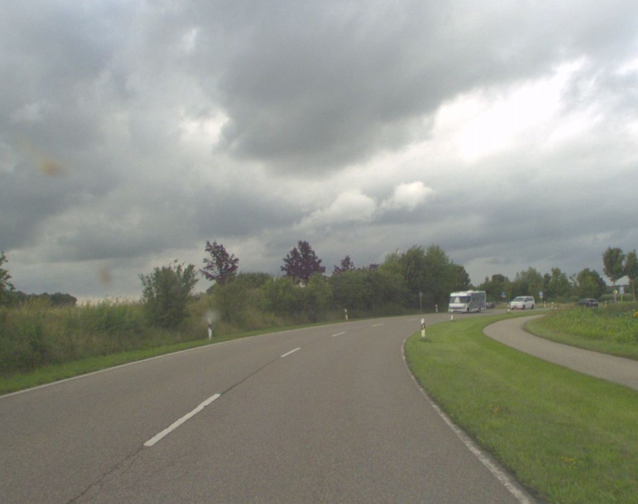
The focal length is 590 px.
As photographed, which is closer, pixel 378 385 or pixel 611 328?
pixel 378 385

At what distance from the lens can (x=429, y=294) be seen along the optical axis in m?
79.5

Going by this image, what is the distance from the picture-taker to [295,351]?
19.9m

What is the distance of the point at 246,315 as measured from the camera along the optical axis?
37.0 metres

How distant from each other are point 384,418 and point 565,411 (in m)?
2.72

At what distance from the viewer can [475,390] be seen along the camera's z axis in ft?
33.3

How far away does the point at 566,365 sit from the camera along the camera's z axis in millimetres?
14307

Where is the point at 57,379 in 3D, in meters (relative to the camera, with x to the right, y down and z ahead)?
(-5.54, 2.69, 12.31)

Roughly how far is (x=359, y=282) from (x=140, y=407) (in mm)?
56459

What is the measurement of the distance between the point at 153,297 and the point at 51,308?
8.09 metres

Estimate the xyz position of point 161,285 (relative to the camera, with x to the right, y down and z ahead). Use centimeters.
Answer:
(-781, 168, 2907)

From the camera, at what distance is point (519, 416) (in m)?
7.80

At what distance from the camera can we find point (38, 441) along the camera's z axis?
21.5ft

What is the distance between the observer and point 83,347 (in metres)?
18.5

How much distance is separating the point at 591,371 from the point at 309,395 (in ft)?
24.5

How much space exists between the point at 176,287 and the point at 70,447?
22382 mm

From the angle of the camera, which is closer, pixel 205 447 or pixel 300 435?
pixel 205 447

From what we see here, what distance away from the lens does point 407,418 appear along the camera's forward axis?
797cm

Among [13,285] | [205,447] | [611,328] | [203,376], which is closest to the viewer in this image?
[205,447]

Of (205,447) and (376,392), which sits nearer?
(205,447)

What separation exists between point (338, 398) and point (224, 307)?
27388 millimetres

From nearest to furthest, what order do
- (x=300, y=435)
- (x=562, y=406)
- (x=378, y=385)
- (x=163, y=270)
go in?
(x=300, y=435) < (x=562, y=406) < (x=378, y=385) < (x=163, y=270)

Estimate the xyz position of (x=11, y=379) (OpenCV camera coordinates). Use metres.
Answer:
(-6.75, 2.78, 12.72)
